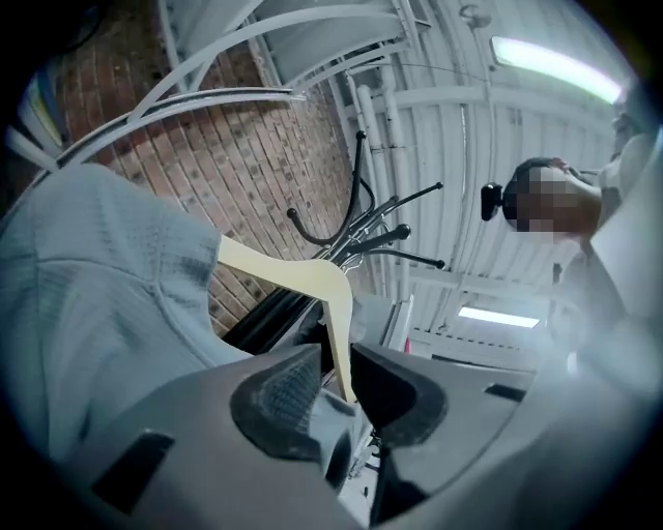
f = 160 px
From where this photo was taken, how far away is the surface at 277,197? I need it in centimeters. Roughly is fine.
70 centimeters
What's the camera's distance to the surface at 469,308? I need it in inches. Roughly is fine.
64 inches
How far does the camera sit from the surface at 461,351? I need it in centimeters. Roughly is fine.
232 centimeters
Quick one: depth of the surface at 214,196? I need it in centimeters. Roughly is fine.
47 centimeters
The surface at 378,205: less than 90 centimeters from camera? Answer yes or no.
no
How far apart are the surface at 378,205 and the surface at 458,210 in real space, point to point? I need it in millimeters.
887 millimeters
